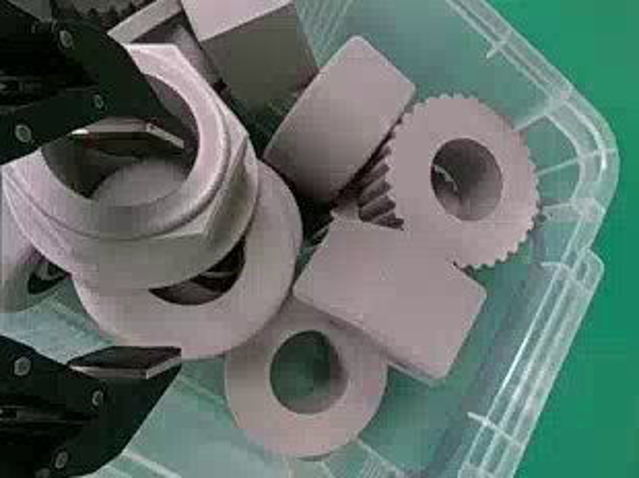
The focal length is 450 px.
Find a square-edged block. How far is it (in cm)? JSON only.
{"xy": [376, 281], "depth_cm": 19.8}
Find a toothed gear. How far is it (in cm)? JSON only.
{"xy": [452, 137], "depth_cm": 26.2}
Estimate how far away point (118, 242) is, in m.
0.157
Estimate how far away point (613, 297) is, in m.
0.433
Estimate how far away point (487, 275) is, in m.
0.281
